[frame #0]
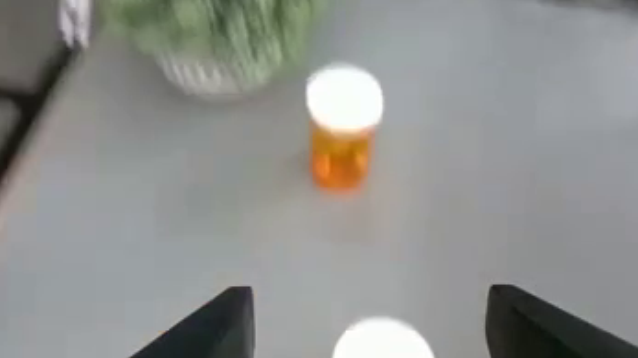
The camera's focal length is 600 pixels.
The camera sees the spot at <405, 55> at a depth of 491 millimeters.
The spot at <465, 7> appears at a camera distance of 536 millimeters.
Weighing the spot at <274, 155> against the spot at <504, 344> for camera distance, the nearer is the spot at <504, 344>.
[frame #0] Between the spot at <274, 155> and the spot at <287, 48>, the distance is 72 millimeters.
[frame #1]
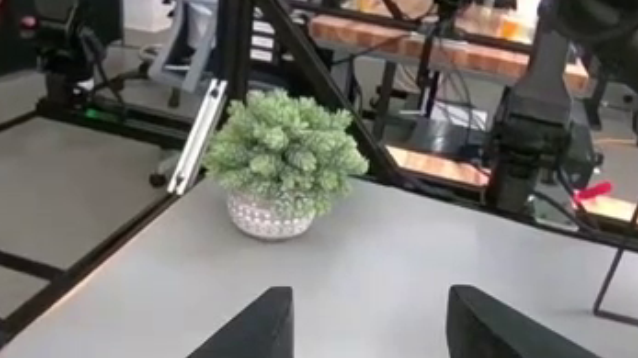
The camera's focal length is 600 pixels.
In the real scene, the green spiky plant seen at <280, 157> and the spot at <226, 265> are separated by 115 millimeters, point to point.
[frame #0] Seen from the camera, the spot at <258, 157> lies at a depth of 413 millimeters.
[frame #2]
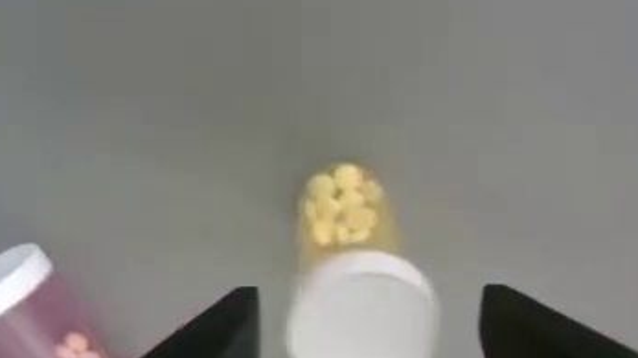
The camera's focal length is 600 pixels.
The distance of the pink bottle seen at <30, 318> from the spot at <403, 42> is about 112 millimeters.
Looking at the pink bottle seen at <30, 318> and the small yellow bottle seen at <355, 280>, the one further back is the pink bottle.
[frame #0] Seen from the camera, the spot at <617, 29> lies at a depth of 527 millimeters.
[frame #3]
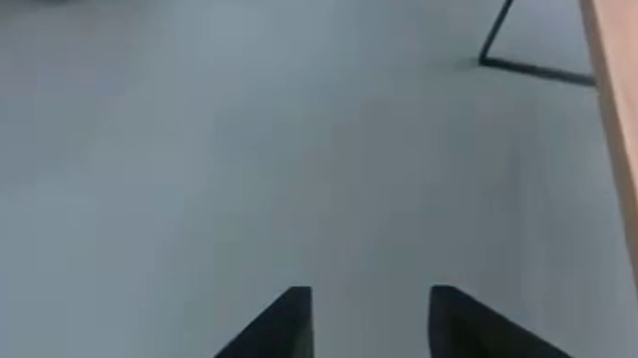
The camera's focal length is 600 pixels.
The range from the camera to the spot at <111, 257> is 347 millimeters.
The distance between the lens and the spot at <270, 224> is 374 millimeters.
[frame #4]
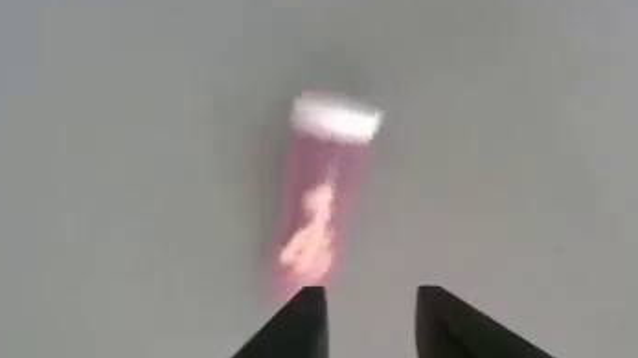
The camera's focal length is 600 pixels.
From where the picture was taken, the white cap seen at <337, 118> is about 185 millimeters away.
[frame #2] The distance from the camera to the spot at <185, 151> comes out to 151 millimeters.
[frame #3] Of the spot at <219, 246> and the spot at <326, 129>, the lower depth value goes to the spot at <219, 246>.
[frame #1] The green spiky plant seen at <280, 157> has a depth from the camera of 563 millimeters.
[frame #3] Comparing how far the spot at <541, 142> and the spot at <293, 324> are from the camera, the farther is the spot at <541, 142>.
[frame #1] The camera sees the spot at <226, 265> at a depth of 567 millimeters.
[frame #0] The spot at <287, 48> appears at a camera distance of 401 millimeters.
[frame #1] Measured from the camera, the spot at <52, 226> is 2196 millimeters away.
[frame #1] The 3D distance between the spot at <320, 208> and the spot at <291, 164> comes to 54 millimeters.
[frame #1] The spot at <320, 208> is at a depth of 583 millimeters.
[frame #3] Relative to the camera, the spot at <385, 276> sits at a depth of 364 millimeters.
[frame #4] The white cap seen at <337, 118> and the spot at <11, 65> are 113 millimeters apart.
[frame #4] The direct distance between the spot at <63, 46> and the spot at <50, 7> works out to 13 millimeters.
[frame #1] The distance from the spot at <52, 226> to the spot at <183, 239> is 1809 millimeters.
